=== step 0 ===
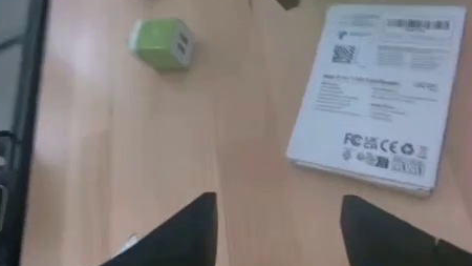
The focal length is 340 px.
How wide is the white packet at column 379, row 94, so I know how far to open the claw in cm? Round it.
8 centimeters
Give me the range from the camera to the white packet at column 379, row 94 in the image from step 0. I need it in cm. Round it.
20 centimeters
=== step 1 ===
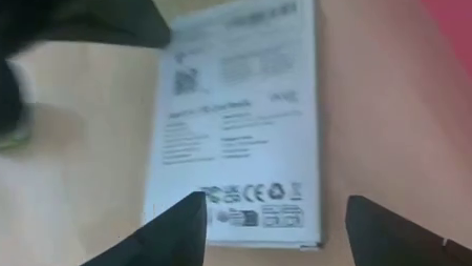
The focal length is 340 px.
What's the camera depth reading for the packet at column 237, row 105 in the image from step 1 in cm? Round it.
15 centimeters
